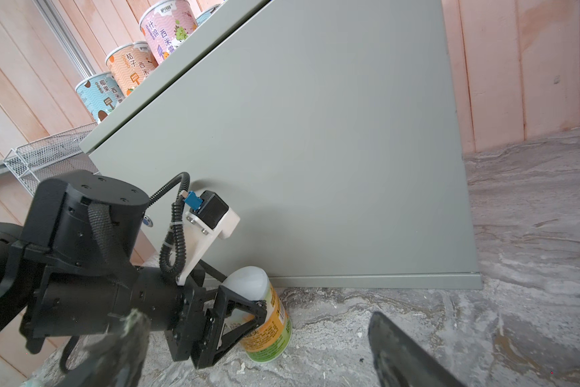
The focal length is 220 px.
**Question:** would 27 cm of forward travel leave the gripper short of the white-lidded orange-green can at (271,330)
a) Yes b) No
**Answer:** b)

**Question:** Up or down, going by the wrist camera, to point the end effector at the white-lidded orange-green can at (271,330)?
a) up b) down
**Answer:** b)

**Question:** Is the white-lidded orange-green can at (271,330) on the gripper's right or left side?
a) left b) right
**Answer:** b)

